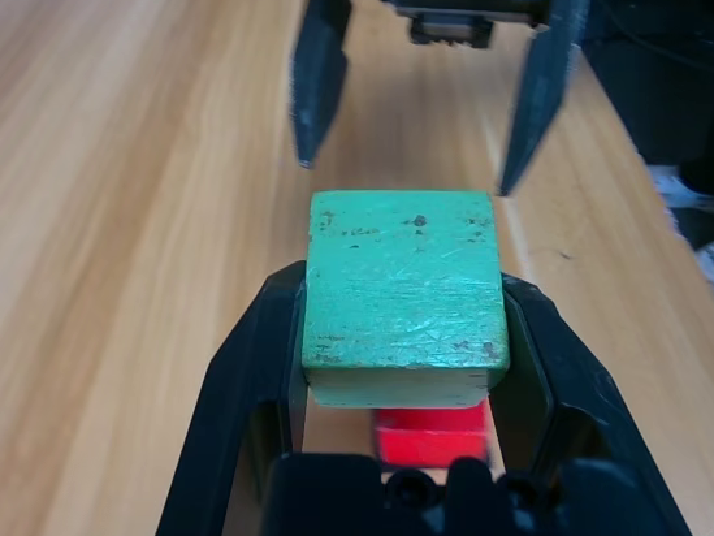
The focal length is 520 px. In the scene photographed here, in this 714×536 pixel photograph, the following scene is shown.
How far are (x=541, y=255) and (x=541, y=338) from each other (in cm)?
21.0

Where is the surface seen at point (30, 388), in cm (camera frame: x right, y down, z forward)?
(-16.6, 6.1, 26.2)

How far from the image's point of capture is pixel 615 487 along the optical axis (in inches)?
2.53

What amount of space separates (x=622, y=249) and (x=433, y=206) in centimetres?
21.8

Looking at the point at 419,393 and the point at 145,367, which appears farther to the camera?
the point at 145,367

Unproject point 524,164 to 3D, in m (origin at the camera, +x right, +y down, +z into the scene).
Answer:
(0.057, -0.036, 0.175)

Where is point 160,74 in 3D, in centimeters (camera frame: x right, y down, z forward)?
(-17.1, -16.8, 44.4)

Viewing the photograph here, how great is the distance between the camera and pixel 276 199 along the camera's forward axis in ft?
1.099

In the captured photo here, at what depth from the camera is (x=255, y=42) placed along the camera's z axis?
465 mm

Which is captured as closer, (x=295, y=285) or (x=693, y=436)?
(x=295, y=285)

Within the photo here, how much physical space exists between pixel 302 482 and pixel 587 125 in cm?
36.8

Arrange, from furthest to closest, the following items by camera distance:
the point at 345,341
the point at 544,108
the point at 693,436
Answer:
the point at 693,436 > the point at 544,108 > the point at 345,341

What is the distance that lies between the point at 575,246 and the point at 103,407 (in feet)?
0.875

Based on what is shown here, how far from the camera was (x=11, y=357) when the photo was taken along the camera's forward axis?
275 mm

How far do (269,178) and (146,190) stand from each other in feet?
0.278

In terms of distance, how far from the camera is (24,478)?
0.234 m

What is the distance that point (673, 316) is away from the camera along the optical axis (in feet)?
0.862

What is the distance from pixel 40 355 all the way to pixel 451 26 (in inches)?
10.32

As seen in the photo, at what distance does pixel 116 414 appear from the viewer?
0.821ft

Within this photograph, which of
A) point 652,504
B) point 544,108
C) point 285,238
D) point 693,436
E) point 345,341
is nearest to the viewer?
point 652,504

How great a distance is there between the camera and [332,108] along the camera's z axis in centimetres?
21.4

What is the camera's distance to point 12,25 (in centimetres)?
53.2

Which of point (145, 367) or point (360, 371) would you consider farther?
point (145, 367)
